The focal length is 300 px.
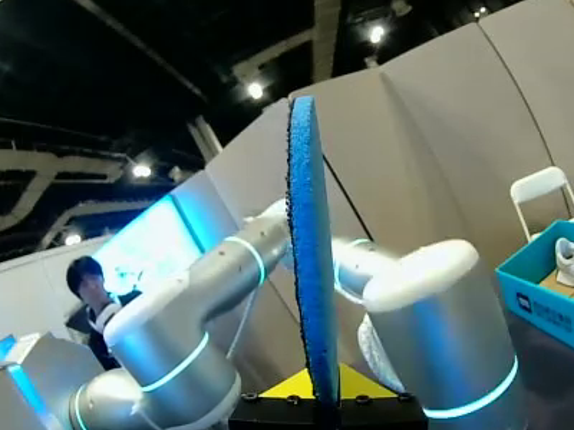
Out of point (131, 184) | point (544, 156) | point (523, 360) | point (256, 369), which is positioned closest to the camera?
point (523, 360)

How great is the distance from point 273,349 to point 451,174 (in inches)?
70.58

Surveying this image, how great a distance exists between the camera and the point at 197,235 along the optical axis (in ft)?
6.61

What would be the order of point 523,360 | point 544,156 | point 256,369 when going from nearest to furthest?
point 523,360 → point 544,156 → point 256,369

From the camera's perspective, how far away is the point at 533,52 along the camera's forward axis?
127.2cm

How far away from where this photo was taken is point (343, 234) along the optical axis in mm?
1676

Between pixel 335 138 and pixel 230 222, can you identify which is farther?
pixel 230 222

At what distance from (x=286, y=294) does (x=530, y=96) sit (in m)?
2.23

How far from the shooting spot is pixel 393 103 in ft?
5.98

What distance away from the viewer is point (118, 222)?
480.7cm

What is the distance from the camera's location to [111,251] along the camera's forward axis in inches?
74.63

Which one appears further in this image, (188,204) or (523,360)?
(188,204)

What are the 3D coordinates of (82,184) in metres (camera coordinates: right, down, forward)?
(-3.578, -0.655, 4.379)

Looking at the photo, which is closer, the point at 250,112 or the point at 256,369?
the point at 256,369

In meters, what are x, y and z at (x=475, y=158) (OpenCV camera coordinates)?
(1.236, -0.421, 1.716)

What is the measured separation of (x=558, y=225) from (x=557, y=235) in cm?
3.2

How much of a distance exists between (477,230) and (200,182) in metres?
1.98

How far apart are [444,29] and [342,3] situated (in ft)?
5.53

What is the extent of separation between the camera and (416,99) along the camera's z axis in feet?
5.88

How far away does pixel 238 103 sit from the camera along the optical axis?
499.6 centimetres

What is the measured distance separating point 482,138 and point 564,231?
4.232 ft

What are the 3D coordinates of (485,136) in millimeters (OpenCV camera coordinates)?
(1287, -571, 1652)

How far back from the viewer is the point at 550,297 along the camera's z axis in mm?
435
